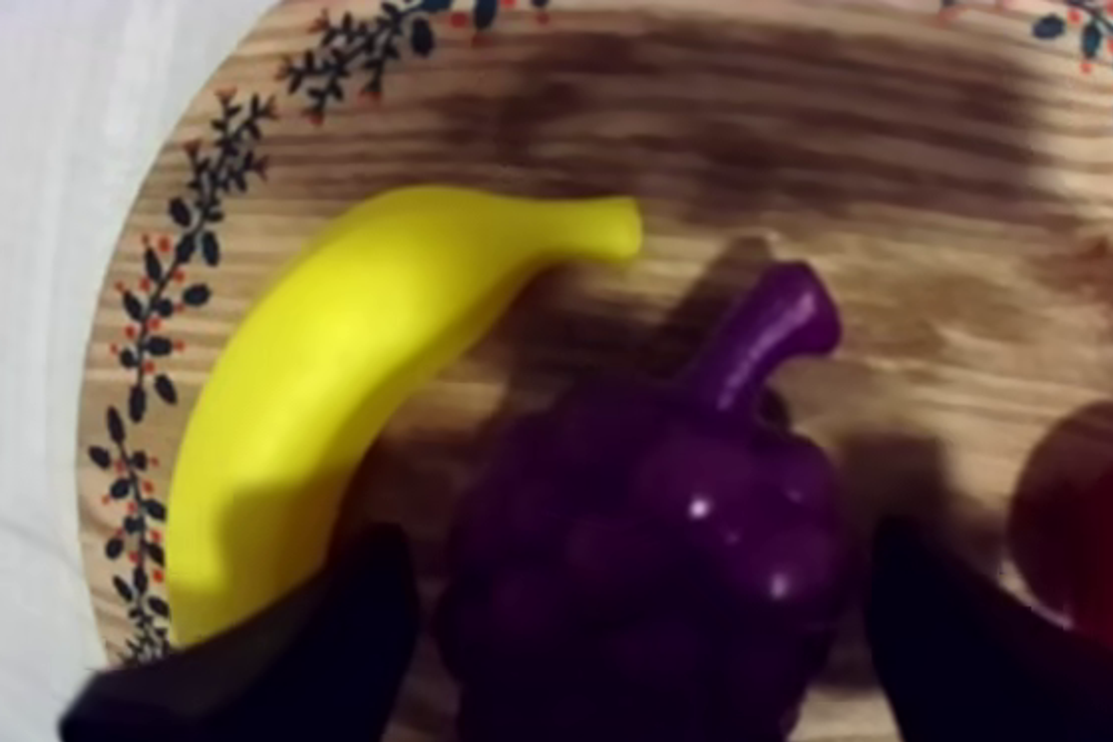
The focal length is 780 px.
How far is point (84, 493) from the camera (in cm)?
14.7
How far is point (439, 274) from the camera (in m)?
0.121
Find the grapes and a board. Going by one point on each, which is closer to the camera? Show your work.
Grapes: at (669, 479), depth ≈ 9.7 cm
Board: at (814, 122), depth ≈ 13.5 cm
Depths: 9.7 < 13.5
Closer to the camera: grapes
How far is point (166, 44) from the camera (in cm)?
14.5
